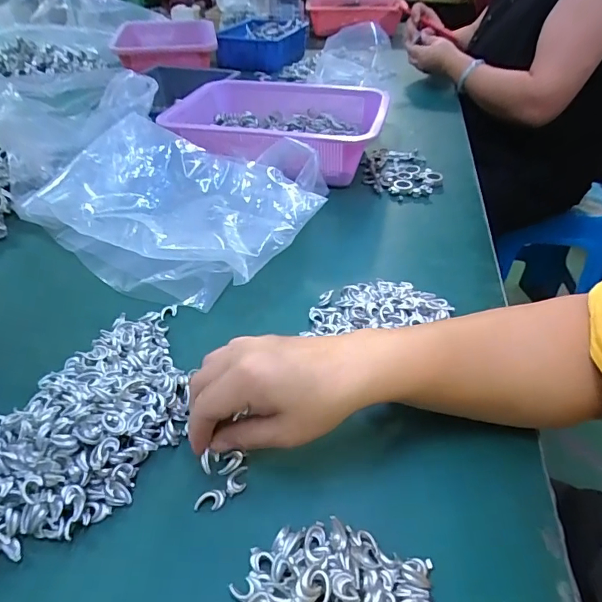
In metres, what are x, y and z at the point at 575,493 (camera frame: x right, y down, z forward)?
(0.254, 0.178, 0.407)

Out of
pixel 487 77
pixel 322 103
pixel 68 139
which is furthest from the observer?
pixel 487 77

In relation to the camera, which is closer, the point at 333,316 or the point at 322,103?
the point at 333,316

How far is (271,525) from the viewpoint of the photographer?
270mm

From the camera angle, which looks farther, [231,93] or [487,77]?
[487,77]

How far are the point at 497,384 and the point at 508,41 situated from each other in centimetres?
76.3

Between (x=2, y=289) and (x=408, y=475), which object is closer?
(x=408, y=475)

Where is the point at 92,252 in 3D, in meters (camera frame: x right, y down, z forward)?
(-0.235, -0.054, 0.497)

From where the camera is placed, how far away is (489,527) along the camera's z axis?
27.2 cm

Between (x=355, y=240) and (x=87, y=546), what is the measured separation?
38.0 cm

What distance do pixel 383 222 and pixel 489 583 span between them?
0.40 metres

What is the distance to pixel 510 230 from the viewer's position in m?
1.03

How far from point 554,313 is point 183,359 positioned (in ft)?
0.95

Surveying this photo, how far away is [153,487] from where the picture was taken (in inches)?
11.45

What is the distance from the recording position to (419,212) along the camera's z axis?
1.842ft

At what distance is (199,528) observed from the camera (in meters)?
0.27

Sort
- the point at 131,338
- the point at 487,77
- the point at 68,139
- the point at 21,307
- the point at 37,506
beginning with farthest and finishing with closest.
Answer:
the point at 487,77, the point at 68,139, the point at 21,307, the point at 131,338, the point at 37,506

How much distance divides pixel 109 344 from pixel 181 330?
64mm

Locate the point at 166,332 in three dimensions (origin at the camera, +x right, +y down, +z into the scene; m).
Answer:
(-0.122, 0.028, 0.402)

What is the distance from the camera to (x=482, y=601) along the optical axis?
0.24 metres

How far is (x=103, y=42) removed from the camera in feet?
3.60

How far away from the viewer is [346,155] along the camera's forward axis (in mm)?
557

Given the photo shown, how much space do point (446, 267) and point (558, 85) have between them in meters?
0.52
